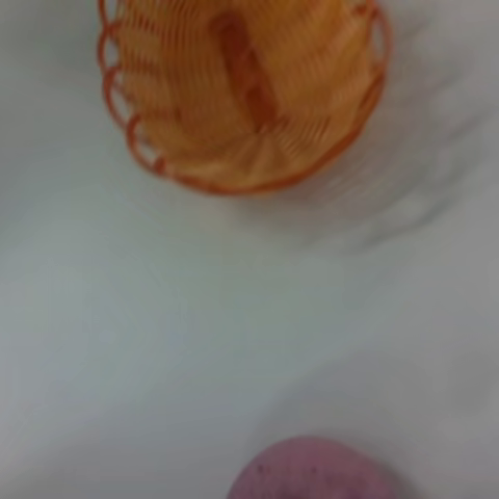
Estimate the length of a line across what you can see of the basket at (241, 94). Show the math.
Real size ≈ 15.5 cm
Edges: (105, 97), (379, 97)
Size in the image = 379 - 105 = 274 px
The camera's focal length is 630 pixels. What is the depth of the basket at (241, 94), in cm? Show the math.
Distance = focal length × real size / size in the image = 630 × 15.5 / 274 = 35.6 cm
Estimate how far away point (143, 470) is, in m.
0.298
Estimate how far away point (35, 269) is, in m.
0.359
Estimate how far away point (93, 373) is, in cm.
32.4
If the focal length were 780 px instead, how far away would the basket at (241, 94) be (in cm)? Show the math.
Distance = focal length × real size / size in the image = 780 × 15.5 / 274 = 44.1 cm
